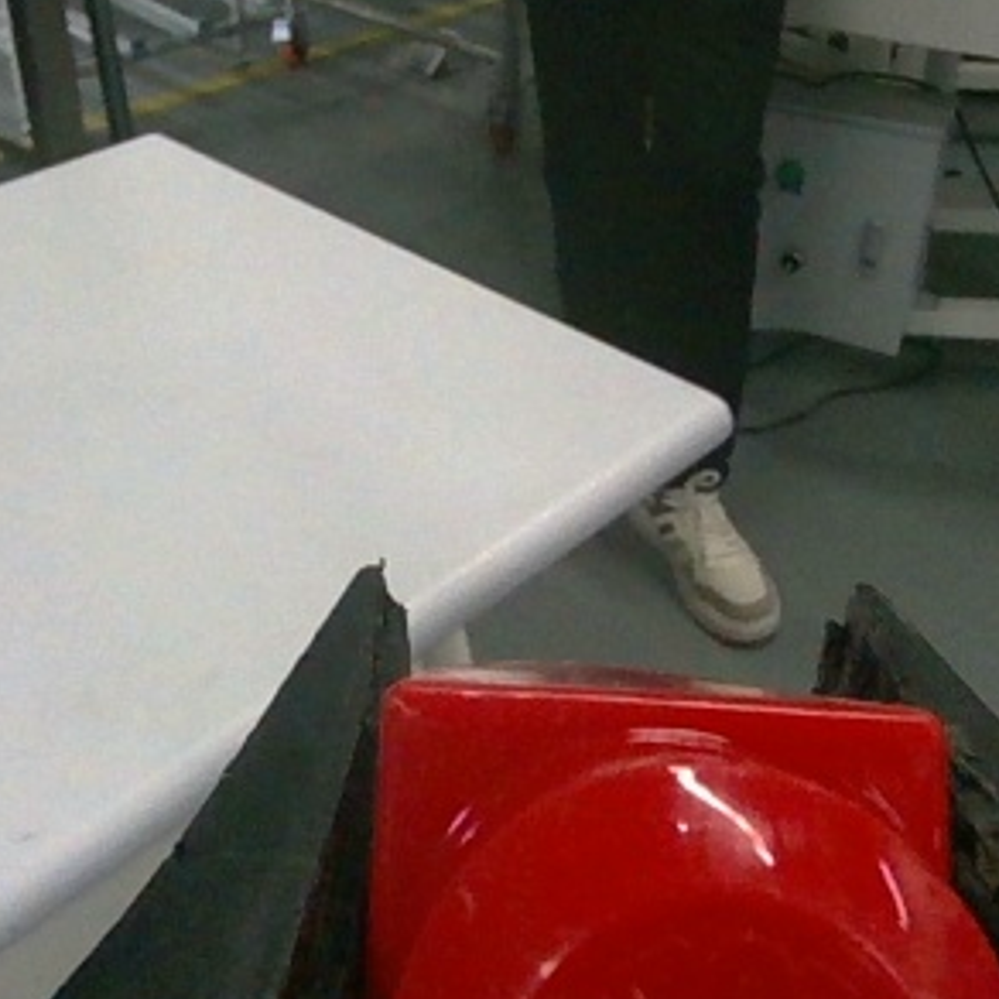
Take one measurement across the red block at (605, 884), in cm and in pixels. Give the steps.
Actual size ≈ 3.1 cm
Edges: (371, 884), (956, 884)
Size in pixels = 956 − 371 = 585 px
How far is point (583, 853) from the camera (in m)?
0.066
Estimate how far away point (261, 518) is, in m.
0.578
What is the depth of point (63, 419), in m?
0.648
